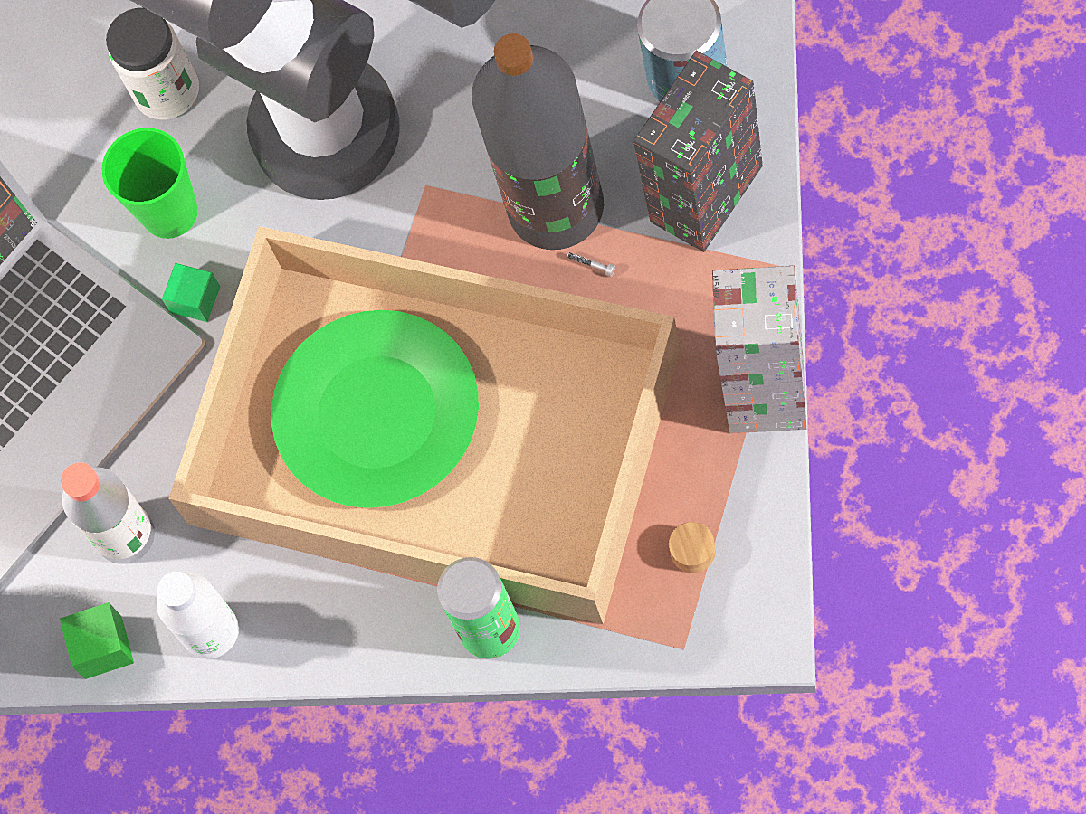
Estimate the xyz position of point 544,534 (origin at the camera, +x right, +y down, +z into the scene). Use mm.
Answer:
(1, 111, 2549)

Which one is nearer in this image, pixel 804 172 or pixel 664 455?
pixel 664 455

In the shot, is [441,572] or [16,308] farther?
[16,308]

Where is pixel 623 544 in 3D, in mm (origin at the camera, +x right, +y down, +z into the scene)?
(70, 119, 2533)

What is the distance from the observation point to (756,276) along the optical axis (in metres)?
2.380

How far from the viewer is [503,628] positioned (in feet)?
8.063

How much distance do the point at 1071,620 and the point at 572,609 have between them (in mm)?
1091

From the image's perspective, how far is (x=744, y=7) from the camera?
2701 millimetres

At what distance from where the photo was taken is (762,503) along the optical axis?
8.331 ft

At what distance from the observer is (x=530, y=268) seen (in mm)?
2638

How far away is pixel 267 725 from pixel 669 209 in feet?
3.764

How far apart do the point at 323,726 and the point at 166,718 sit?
190 mm

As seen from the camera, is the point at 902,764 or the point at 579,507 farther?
the point at 902,764

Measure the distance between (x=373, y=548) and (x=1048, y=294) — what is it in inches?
52.24

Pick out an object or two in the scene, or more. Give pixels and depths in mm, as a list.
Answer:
- cylinder [691, 547]: 2509 mm

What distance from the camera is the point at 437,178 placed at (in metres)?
2.679

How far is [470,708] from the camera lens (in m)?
3.462

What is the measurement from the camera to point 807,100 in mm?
3675
